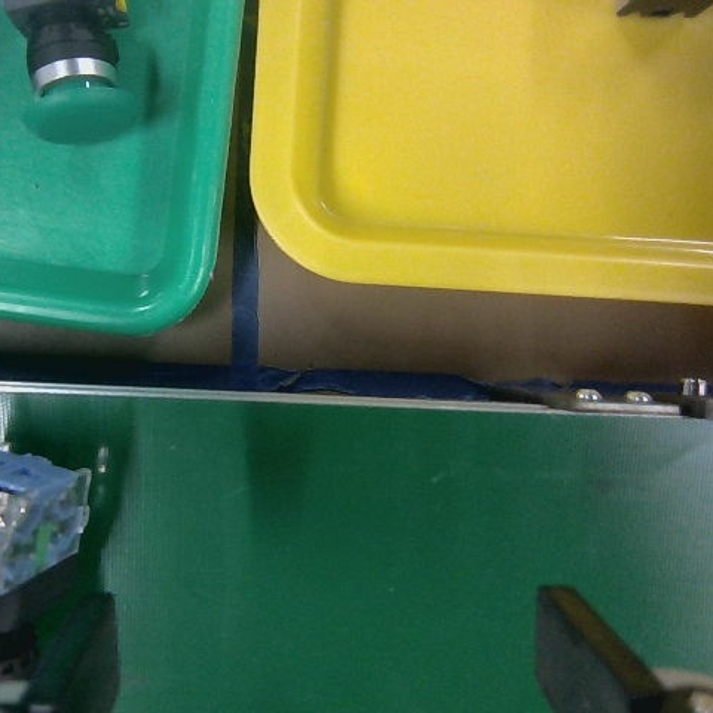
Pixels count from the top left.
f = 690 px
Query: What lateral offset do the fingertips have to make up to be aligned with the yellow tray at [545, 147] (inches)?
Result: 4 inches right
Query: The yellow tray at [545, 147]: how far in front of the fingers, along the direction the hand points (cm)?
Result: 11 centimetres
